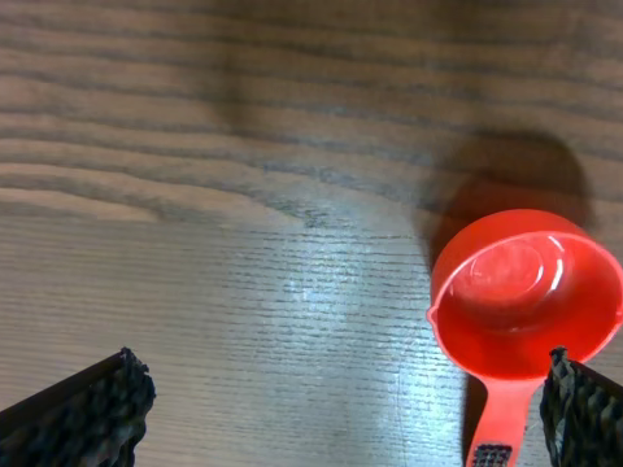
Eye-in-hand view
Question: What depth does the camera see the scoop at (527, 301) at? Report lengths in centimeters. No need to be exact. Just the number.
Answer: 16

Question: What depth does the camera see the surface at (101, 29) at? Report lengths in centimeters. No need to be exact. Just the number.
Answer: 16

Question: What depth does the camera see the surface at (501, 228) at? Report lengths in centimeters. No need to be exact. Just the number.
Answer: 13

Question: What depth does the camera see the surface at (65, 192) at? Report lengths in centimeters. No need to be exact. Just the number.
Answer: 18

